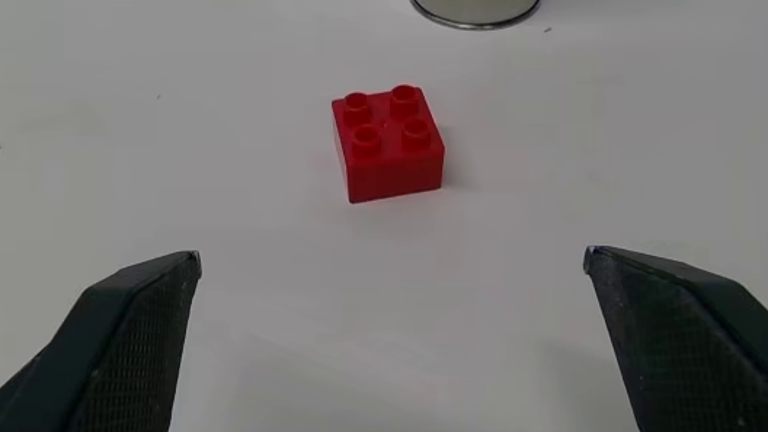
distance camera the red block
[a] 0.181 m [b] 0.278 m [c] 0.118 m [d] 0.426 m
a
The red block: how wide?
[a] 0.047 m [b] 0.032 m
b
